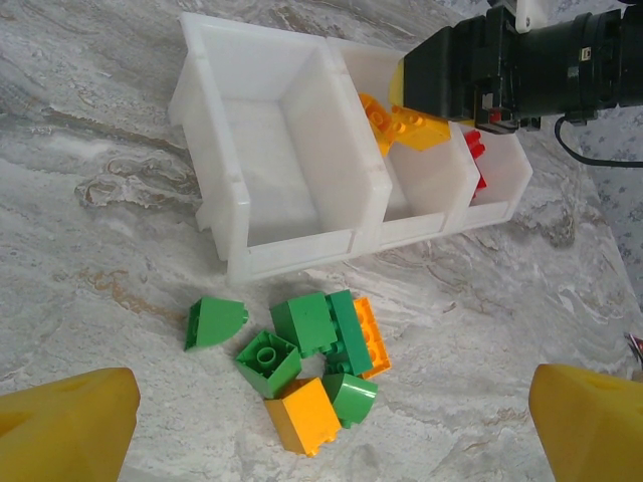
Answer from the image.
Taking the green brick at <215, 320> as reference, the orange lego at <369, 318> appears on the right side in the photo.
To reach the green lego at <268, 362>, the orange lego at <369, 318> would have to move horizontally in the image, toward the left.
